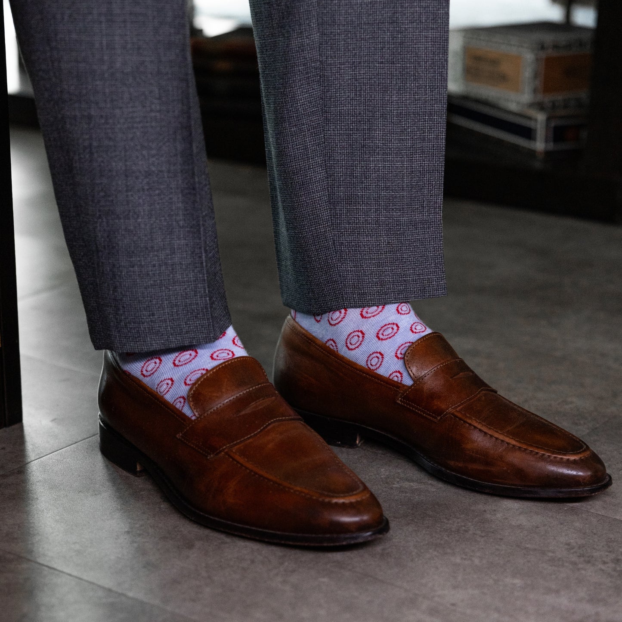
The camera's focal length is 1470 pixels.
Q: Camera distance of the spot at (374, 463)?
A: roughly 1102 millimeters
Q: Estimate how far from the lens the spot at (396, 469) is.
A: roughly 1091 millimeters
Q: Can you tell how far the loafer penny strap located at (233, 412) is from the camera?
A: roughly 1013 millimeters
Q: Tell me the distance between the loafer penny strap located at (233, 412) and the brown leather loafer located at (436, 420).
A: roughly 154 millimeters
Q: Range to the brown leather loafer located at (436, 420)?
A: roughly 1065 millimeters
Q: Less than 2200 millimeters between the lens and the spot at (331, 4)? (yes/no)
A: yes
